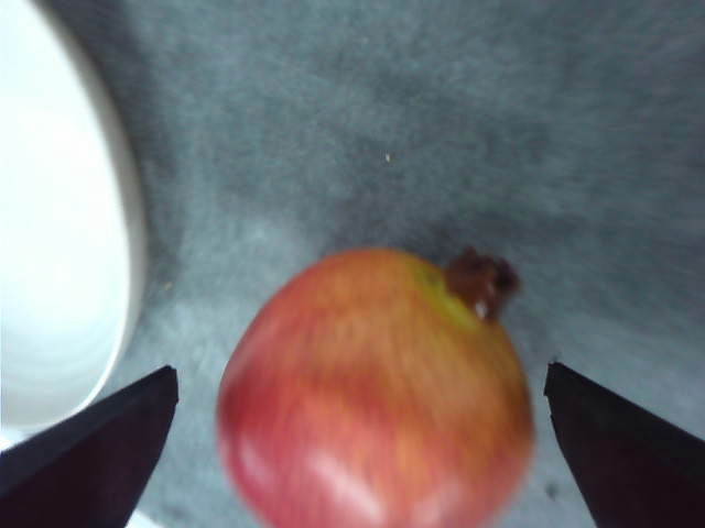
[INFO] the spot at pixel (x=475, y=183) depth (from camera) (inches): 5.8
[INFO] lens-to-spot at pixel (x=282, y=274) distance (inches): 7.0
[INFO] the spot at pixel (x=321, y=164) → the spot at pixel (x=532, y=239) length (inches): 2.7
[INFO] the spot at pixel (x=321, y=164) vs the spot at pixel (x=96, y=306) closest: spot at pixel (x=321, y=164)
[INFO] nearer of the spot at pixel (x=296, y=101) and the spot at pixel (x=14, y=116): spot at pixel (x=296, y=101)
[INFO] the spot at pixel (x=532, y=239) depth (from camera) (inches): 5.7
